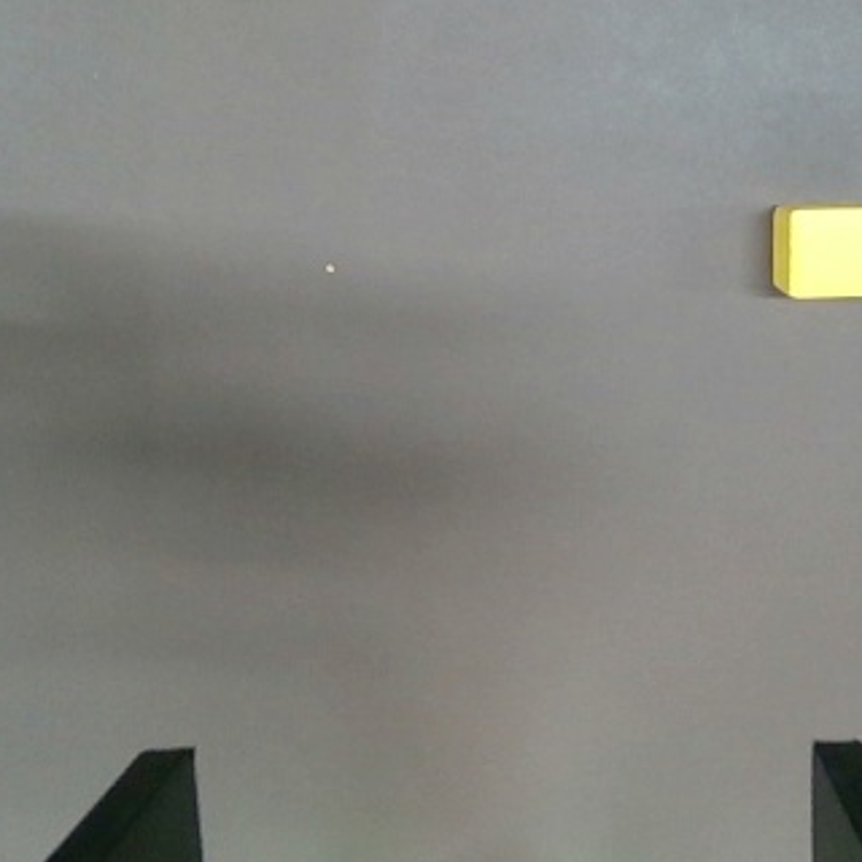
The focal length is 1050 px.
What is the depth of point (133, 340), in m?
0.636
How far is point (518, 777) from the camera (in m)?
0.701
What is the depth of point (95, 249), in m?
0.623
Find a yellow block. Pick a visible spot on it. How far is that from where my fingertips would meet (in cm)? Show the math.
Where the fingertips would meet: pixel (506, 763), depth: about 16.4 cm
Yellow block: pixel (822, 243), depth: about 58.0 cm
Forward = object depth - fingertip depth = 58.0 - 16.4 = 41.6 cm
Right of the fingertips: about 14.9 cm
Down from the fingertips: about -13.8 cm
Distance = sqrt(forward^2 + right^2 + down^2) = sqrt(41.6^2 + 14.9^2 + (-13.8)^2) = 46.3 cm
